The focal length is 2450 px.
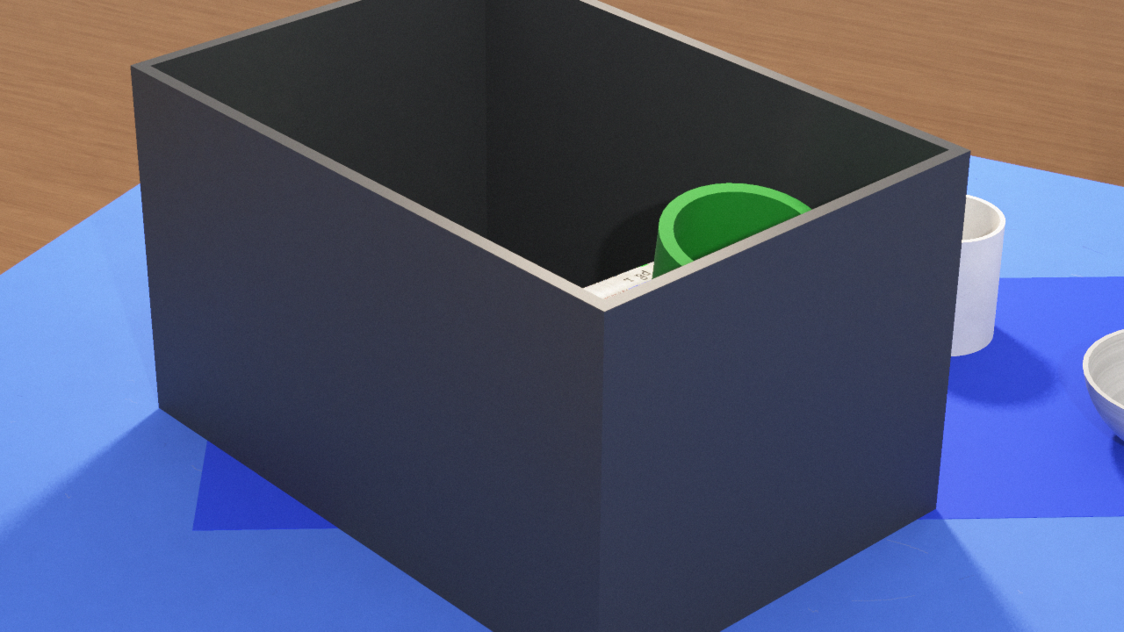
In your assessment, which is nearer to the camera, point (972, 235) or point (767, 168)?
point (767, 168)

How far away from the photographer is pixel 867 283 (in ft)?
4.07

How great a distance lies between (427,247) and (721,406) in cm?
16.3

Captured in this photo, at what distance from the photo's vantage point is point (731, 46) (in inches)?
156.77

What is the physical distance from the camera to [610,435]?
3.749 ft

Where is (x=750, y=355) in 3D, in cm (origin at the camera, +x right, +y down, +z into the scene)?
(9.2, 1.9, 119.5)

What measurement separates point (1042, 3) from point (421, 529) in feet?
10.10

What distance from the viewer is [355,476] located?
1314 mm

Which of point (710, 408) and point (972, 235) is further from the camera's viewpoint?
point (972, 235)

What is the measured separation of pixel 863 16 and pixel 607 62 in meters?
2.73

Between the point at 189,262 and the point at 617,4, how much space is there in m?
2.83

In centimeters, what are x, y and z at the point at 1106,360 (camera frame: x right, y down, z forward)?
(32.3, 2.6, 145.1)

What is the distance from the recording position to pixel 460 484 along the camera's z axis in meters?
1.24

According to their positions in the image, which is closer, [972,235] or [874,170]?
[874,170]

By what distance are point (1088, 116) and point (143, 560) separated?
8.787ft

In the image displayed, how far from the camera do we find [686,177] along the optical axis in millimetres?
1422

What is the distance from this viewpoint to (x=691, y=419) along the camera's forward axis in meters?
1.18

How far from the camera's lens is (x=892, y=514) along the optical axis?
133.8 cm

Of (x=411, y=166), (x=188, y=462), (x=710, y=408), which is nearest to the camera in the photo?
(x=710, y=408)

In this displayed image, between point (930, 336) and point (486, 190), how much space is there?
0.38 metres

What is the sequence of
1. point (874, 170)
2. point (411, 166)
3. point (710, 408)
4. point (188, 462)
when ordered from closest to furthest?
point (710, 408), point (874, 170), point (188, 462), point (411, 166)

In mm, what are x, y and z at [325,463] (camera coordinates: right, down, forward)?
(-129, 81, 1334)

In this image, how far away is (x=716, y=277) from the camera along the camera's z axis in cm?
115.4
